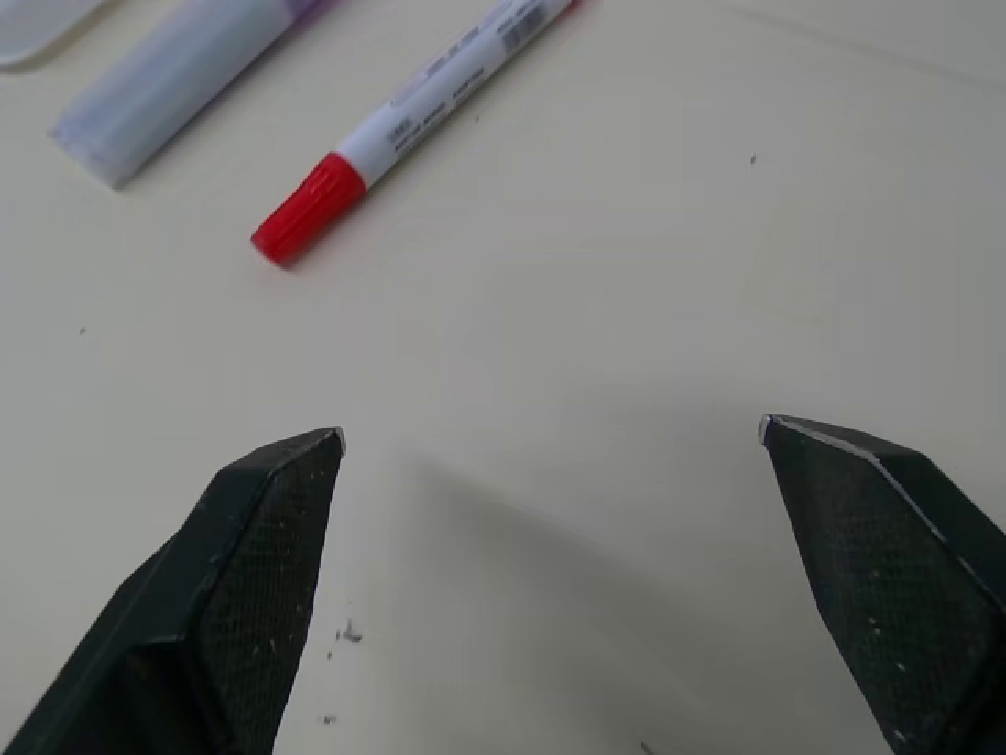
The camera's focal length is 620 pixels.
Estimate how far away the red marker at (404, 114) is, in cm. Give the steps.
Real size ≈ 1.3 cm
Edge pixels: (390, 99), (425, 136)
Apparent size = √((425 − 390)² + (136 − 99)²) = 51 px
Distance = focal length × real size / apparent size = 620 × 1.3 / 51 = 15.8 cm
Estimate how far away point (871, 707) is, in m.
0.07
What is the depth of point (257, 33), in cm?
18.6
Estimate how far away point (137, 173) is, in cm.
18.4
